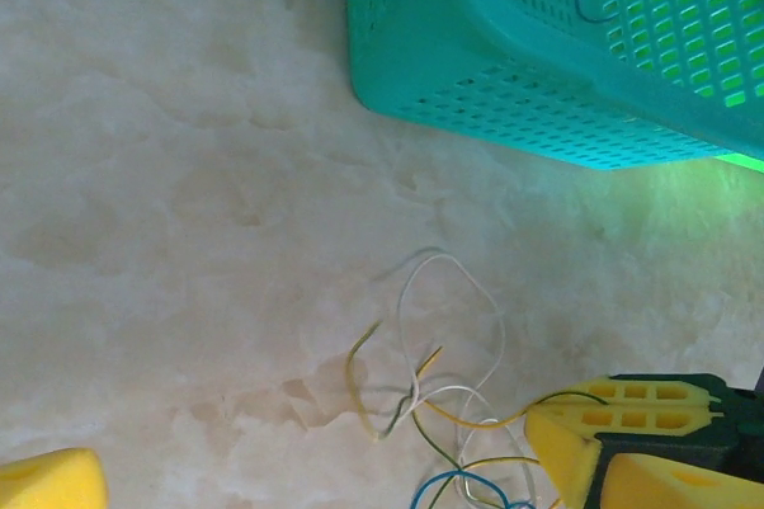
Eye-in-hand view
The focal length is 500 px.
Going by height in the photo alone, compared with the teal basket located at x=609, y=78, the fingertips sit lower.
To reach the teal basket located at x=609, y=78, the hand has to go right.
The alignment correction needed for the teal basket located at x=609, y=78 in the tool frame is 8 cm to the right and 6 cm up.
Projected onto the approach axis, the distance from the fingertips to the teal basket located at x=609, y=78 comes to 10 cm.
